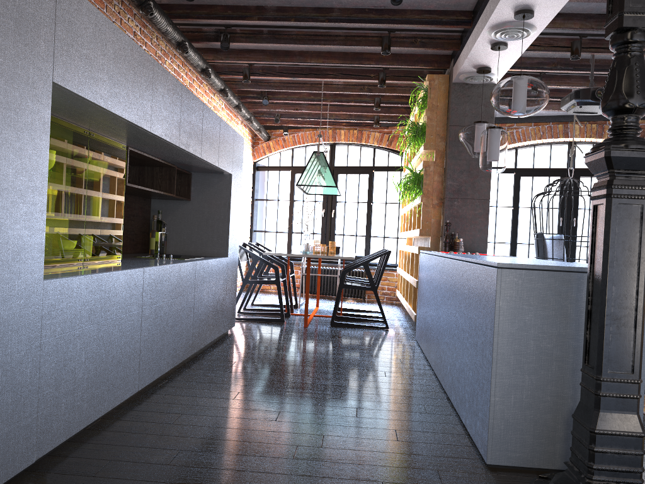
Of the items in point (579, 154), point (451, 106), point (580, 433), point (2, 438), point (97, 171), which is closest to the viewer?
point (2, 438)

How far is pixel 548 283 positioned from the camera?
89.1 inches

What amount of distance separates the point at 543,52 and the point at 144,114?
3585 millimetres

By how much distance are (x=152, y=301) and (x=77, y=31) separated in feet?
4.85

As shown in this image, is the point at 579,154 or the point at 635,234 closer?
the point at 635,234

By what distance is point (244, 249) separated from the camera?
5.86m

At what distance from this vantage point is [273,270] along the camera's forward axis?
9.13m

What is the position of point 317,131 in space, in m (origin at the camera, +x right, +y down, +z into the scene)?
(-0.07, -1.80, 8.80)

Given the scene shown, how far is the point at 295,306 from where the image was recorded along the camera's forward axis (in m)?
7.11

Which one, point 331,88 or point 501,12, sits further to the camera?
point 331,88

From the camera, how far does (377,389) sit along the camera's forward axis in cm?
342

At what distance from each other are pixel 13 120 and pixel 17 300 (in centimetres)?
59

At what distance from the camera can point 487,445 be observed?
90.2 inches

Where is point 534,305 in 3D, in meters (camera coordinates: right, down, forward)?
(0.86, 0.24, 2.27)

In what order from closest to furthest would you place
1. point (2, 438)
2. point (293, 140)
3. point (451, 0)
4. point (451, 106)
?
point (2, 438) → point (451, 0) → point (451, 106) → point (293, 140)

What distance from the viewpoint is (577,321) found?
226cm

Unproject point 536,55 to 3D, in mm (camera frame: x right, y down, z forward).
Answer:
(2011, -1790, 5252)

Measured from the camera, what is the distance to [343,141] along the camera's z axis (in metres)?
8.65

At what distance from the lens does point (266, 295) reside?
27.9ft

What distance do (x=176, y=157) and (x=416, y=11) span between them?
2180mm

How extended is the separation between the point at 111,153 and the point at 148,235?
5.54 ft

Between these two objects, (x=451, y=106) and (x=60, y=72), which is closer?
(x=60, y=72)

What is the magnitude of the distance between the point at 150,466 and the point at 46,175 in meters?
1.15
